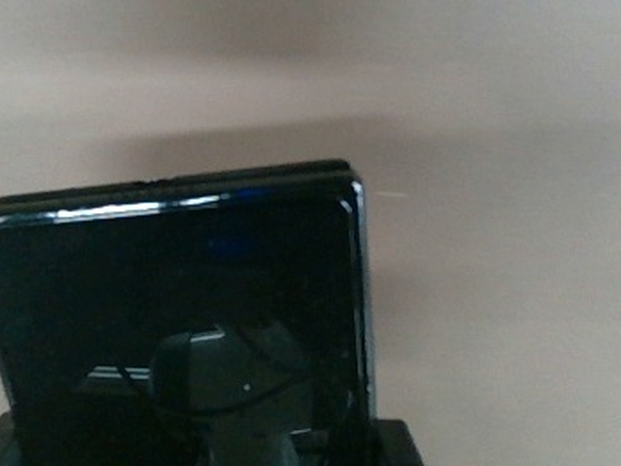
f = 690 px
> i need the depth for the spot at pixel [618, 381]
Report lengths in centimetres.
Somewhere near 22.2 centimetres.
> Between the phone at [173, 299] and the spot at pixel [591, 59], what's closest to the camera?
The phone at [173, 299] is nearer.
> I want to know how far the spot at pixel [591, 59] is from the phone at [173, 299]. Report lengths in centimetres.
Straight line: 12.3 centimetres.
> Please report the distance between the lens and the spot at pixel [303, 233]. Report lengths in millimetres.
Estimated at 123 millimetres.
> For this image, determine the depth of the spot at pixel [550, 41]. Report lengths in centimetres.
Looks like 17.5 centimetres.
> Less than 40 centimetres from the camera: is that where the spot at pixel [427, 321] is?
Yes
